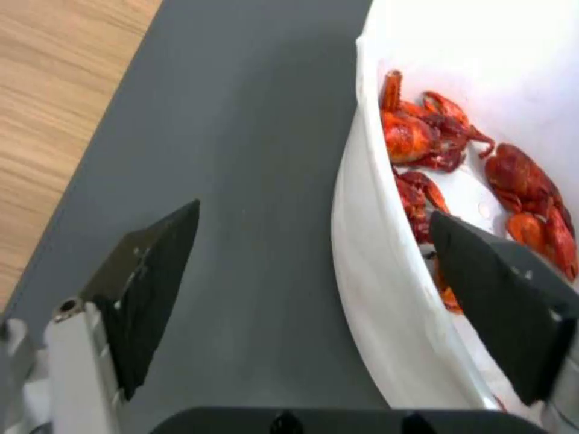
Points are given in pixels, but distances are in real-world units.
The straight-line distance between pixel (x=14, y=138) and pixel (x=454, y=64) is 27 cm.
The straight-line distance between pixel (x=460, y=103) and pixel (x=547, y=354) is 17 cm.
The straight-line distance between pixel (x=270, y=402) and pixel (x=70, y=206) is 13 cm.
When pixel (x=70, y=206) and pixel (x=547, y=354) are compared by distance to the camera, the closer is pixel (x=547, y=354).
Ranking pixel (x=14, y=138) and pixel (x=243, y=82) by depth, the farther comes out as pixel (x=243, y=82).
